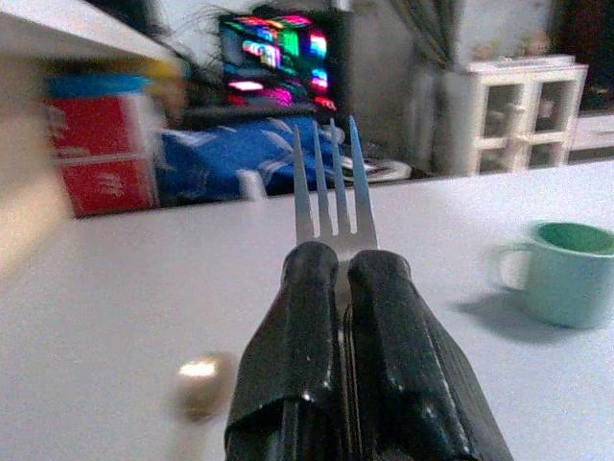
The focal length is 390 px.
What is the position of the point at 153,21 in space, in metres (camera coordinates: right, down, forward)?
(-0.377, -0.498, 0.918)

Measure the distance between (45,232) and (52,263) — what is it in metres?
0.114

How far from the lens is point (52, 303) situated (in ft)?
1.437

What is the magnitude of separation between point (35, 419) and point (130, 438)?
0.084 metres

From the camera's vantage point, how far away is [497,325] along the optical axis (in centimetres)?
37.0

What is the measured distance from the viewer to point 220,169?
2.372ft

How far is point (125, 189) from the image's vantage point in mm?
734

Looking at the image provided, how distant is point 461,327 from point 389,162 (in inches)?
23.19

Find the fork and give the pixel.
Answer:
[337,248]

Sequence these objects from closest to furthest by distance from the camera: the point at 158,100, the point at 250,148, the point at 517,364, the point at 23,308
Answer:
the point at 517,364
the point at 23,308
the point at 250,148
the point at 158,100

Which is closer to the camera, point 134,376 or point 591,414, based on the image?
point 591,414

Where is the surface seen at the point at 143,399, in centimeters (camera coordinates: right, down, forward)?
(-13.2, 13.3, 30.3)

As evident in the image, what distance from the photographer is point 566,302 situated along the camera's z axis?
14.03 inches

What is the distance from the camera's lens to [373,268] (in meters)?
0.085

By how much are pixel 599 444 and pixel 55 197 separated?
77.9 centimetres

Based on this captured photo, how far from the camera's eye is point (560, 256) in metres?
0.345

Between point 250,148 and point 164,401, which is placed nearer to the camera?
point 164,401

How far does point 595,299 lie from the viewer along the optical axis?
35.0 cm
